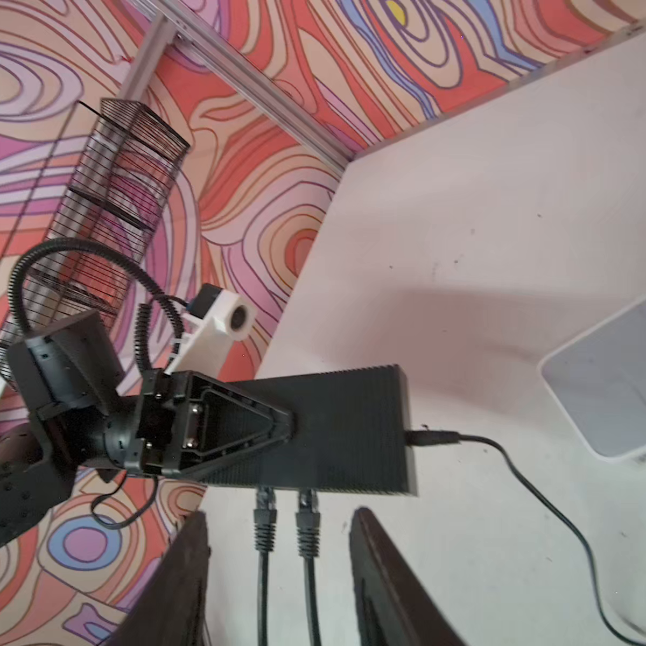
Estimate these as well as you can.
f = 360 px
[request] If the power lead at x=434, y=437 slid straight toward the gripper, which way would it move across this image, left or right?
[reply] Left
[request] If the image were flipped only top to bottom, which side of the switch at x=336, y=426 would the power lead at x=434, y=437 be on, left or right?
[reply] Right
